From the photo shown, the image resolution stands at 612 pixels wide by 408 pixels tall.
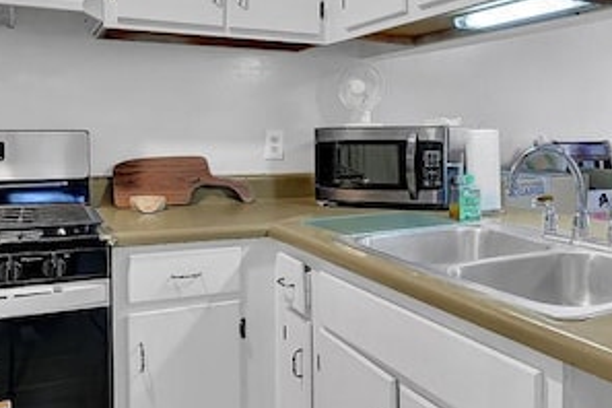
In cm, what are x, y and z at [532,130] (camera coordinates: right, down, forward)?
(125, -40, 325)

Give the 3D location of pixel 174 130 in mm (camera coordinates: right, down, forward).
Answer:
(-500, -292, 2480)

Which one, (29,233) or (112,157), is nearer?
(29,233)

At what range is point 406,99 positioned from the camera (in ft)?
8.98

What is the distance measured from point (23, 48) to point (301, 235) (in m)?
1.27

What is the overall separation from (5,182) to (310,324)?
3.89ft

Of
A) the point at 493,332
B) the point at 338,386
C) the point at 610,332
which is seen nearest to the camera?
the point at 610,332

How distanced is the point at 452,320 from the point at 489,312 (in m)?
0.16

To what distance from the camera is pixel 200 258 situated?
6.32 ft

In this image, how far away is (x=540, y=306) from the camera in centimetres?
96

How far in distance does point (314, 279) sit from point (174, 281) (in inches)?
17.4

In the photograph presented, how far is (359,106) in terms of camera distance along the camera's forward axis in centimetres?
256

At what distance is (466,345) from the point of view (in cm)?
107

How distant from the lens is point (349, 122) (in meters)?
2.69

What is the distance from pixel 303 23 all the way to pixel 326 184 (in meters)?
0.62

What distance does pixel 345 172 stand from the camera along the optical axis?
7.63ft

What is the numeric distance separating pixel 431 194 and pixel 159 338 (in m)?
0.98

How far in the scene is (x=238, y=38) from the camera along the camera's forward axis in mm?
2272

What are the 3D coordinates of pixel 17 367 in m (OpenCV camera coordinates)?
(-0.73, 0.41, 1.74)

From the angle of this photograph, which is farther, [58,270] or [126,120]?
[126,120]

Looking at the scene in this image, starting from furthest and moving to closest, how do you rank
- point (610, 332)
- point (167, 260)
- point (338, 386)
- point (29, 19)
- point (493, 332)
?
point (29, 19) > point (167, 260) > point (338, 386) > point (493, 332) > point (610, 332)

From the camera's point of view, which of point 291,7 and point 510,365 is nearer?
point 510,365

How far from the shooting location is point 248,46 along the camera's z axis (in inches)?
98.0
